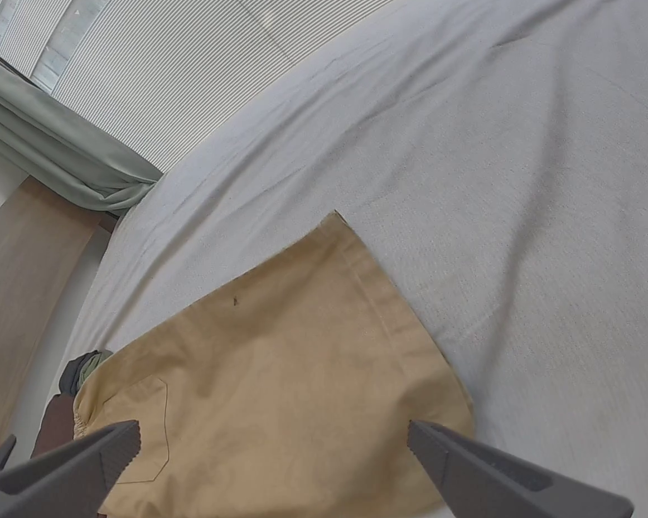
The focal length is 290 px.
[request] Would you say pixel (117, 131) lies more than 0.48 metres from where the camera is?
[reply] yes
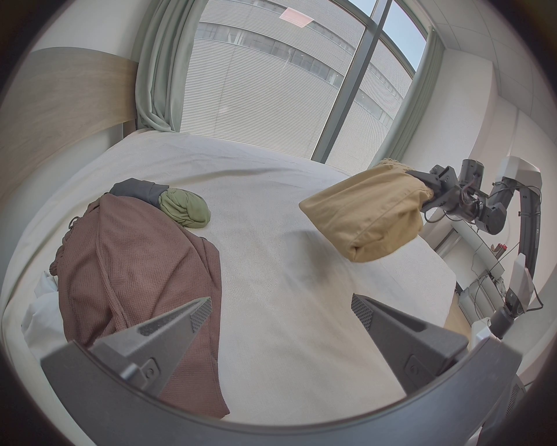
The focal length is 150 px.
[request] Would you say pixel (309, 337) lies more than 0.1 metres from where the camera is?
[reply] yes
